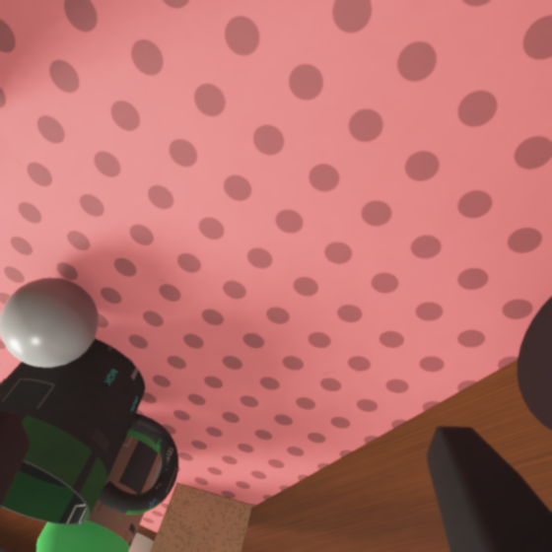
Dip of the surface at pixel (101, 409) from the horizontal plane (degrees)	87
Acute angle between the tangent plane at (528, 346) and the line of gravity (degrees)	0
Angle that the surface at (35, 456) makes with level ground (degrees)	89
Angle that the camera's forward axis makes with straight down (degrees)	42
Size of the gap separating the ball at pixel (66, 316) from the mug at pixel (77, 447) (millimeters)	10
